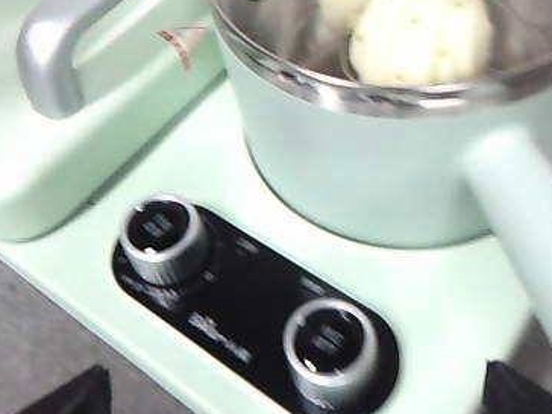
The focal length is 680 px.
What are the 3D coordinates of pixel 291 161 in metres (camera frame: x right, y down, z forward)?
(0.006, -0.018, 0.268)

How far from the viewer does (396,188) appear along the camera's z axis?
25.1 cm

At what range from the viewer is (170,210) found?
0.921 ft

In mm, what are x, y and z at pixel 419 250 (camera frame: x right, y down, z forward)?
(59, 18, 280)

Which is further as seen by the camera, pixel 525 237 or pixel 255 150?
pixel 255 150

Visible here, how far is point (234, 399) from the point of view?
9.92 inches

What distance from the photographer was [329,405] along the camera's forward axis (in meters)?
0.24

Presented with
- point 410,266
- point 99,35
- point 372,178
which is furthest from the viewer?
point 99,35

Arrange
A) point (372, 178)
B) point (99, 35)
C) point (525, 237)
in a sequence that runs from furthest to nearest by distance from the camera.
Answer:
1. point (99, 35)
2. point (372, 178)
3. point (525, 237)

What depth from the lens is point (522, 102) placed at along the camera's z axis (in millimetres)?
218

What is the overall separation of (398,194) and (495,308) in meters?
0.06

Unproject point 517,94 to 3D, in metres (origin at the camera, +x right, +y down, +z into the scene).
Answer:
(0.077, -0.036, 0.216)

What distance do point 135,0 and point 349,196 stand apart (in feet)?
0.46

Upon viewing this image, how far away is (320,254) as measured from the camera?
28.5cm

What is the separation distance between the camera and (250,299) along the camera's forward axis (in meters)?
0.27

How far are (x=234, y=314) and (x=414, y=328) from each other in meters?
0.07

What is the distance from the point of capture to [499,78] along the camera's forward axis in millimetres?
213

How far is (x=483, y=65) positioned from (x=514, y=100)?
50 millimetres

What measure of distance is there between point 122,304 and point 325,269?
0.09 meters

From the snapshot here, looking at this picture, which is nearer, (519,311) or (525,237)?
(525,237)

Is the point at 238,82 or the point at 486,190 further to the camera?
the point at 238,82

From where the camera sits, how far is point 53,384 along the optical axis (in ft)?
1.07

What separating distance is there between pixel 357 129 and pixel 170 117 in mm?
131
